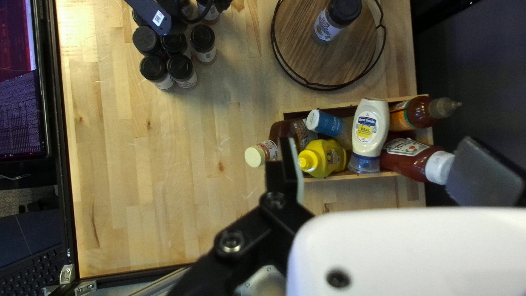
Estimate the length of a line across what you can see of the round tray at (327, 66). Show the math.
Physical size ≈ 25.2 cm
Edges: (272, 45), (384, 45)
Size in pixels = 384 - 272 = 112 px
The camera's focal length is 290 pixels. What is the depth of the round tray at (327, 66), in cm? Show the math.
Distance = focal length · physical size / size in pixels = 290 · 25.2 / 112 = 65.2 cm
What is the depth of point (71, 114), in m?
0.59
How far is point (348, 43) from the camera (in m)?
0.62
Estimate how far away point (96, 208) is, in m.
0.59
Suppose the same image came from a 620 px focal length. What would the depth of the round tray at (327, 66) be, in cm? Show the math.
Distance = focal length · physical size / size in pixels = 620 · 25.2 / 112 = 139.5 cm
